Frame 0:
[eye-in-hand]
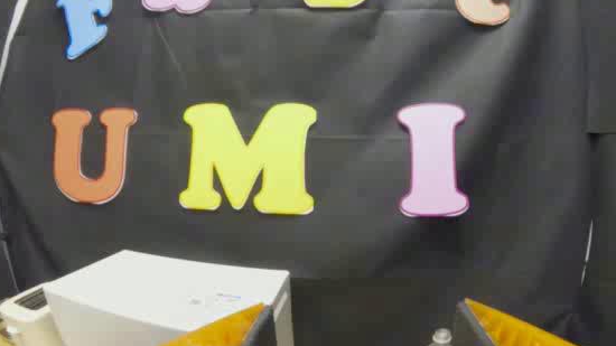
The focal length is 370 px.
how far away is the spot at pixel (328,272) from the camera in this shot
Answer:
approx. 86.8 centimeters
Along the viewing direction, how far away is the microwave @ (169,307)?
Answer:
approx. 50.9 centimeters
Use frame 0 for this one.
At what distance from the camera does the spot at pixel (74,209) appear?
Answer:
approx. 84.6 centimeters
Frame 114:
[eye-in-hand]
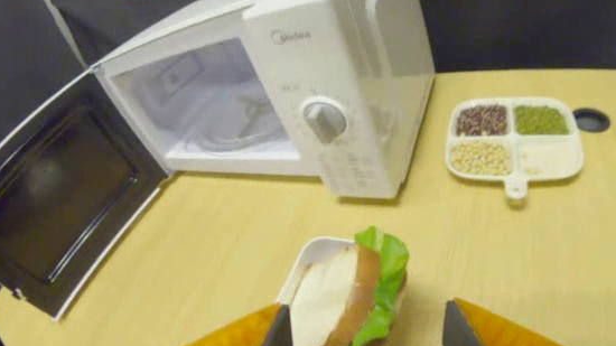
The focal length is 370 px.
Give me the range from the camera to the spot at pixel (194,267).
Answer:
approx. 40.2 centimeters
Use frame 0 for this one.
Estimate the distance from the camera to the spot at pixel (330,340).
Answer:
approx. 86.5 centimeters
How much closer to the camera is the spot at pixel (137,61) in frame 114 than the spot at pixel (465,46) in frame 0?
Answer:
43.2 centimeters
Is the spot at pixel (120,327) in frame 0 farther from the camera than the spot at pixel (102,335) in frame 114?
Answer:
yes
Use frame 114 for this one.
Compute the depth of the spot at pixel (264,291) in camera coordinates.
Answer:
approx. 33.8 centimeters
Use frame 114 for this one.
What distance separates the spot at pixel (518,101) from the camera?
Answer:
approx. 39.9 centimeters
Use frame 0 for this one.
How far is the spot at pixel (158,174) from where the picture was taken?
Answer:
approx. 89.2 centimeters
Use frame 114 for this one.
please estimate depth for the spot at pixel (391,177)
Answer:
approx. 33.9 centimeters
